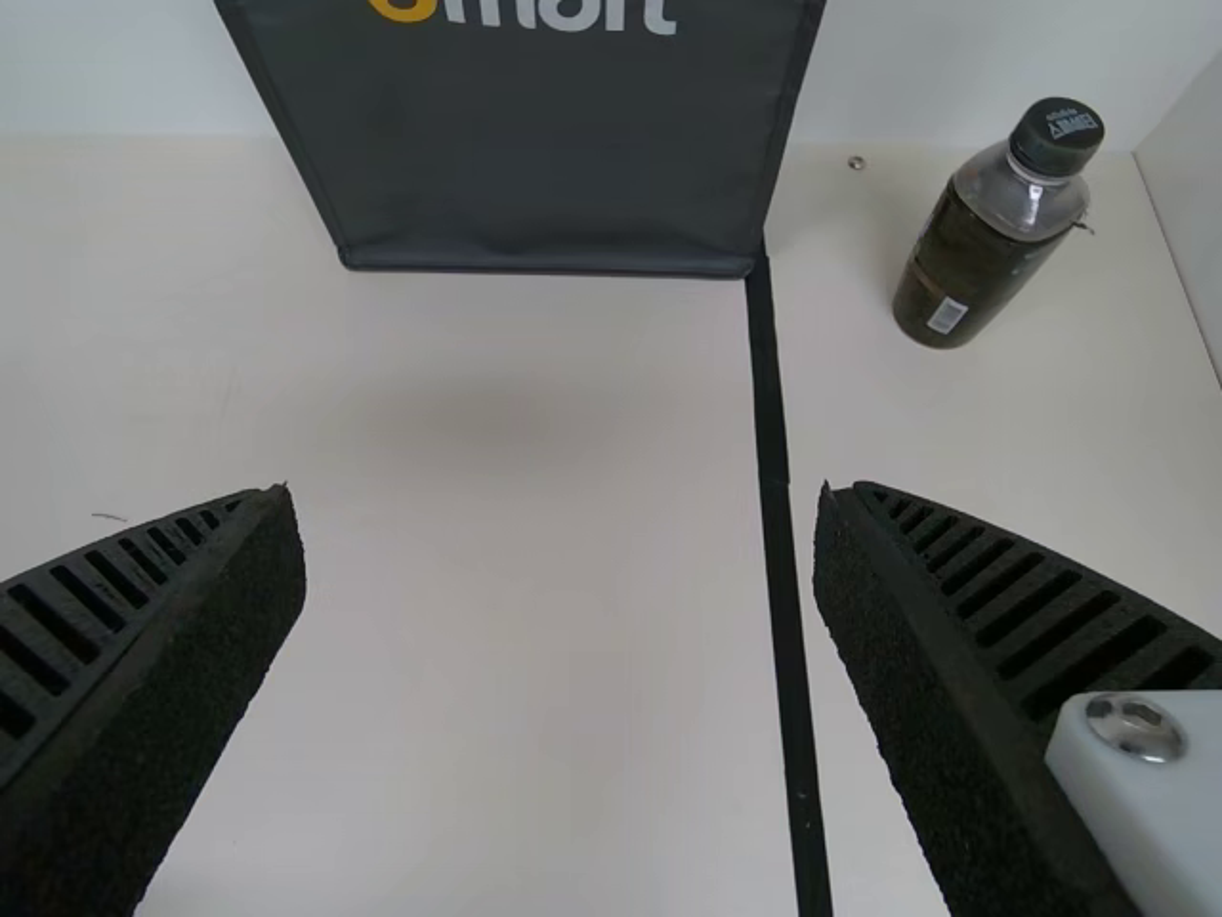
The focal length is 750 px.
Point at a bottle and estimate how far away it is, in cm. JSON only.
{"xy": [1016, 199], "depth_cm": 40.0}
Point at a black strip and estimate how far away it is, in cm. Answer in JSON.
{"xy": [760, 316], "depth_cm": 52.4}
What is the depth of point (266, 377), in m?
0.501
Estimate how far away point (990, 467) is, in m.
0.476
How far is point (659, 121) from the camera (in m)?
0.422
